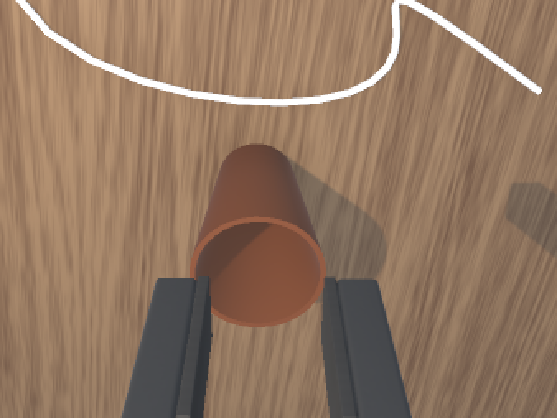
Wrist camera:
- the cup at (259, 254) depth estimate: 388 millimeters.
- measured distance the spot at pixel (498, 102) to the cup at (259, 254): 174 millimeters.
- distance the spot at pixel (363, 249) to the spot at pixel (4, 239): 247 millimeters.
